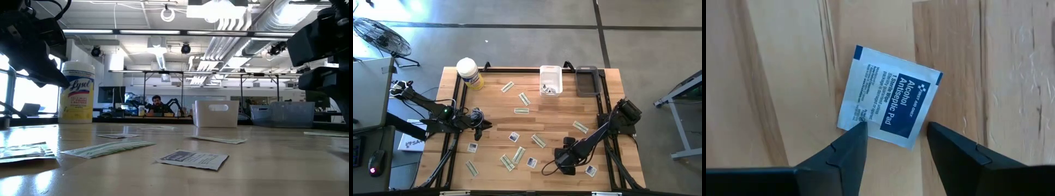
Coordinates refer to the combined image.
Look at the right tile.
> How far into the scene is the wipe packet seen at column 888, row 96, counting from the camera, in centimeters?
9.3 centimeters
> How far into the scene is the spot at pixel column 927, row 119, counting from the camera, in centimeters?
10.1 centimeters
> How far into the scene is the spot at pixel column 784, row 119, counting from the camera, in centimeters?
10.0 centimeters
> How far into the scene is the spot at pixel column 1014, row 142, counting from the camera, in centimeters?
10.6 centimeters
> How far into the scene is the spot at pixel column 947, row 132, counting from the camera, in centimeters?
8.8 centimeters
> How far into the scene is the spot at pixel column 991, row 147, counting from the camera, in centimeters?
10.7 centimeters
